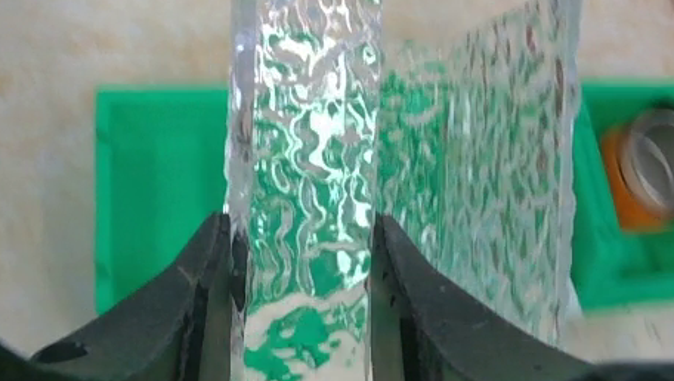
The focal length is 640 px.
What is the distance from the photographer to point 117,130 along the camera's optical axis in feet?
1.404

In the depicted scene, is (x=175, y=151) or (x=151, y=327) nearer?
(x=151, y=327)

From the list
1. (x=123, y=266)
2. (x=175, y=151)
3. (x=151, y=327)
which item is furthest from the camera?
(x=175, y=151)

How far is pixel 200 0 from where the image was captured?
539 mm

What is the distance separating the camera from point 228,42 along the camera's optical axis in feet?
1.754

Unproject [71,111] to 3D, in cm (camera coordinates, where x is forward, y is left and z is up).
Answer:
(48.5, 20.8, 6.2)

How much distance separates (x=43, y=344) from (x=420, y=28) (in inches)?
16.09

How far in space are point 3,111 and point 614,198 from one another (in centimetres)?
47.4

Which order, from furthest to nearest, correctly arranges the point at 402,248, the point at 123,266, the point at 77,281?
the point at 77,281 > the point at 123,266 > the point at 402,248

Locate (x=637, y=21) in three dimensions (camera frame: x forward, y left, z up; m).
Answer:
(0.656, -0.307, 0.174)

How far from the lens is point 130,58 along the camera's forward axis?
1.670 feet

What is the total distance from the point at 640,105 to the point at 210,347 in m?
0.555

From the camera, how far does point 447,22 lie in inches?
23.49

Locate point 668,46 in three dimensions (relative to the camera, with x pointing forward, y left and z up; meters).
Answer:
(0.658, -0.338, 0.148)

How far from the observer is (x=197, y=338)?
7.8 cm

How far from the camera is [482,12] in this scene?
611 millimetres

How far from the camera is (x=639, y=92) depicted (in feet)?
1.752

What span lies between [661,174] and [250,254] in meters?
0.466

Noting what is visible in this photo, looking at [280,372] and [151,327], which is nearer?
[151,327]

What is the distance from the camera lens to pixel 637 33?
25.67 inches

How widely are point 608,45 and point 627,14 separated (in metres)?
0.049

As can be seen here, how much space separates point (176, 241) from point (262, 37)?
1.222ft

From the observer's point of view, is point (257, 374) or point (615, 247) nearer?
point (257, 374)
